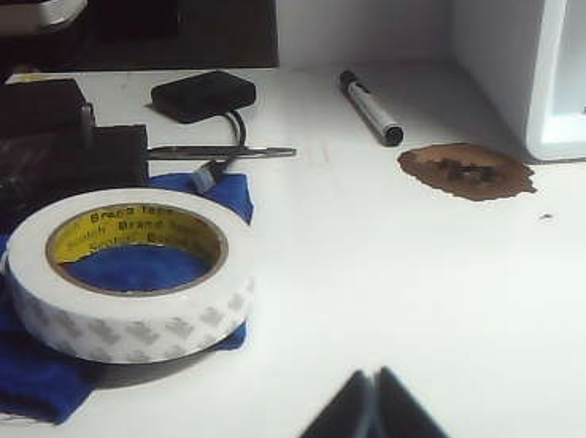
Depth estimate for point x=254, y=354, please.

36.0 cm

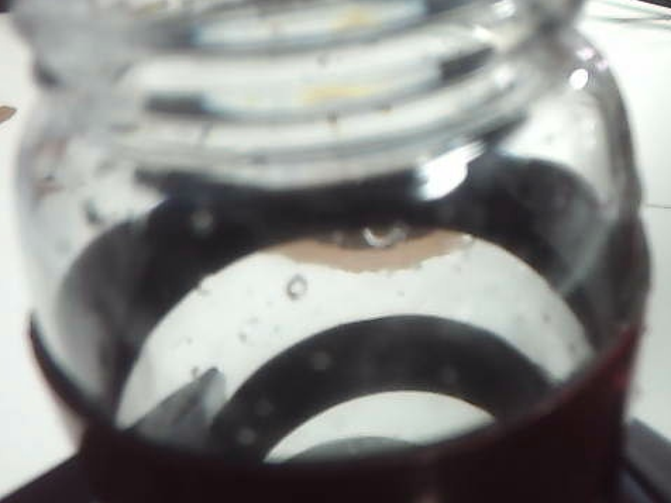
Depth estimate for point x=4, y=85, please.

31.7 cm

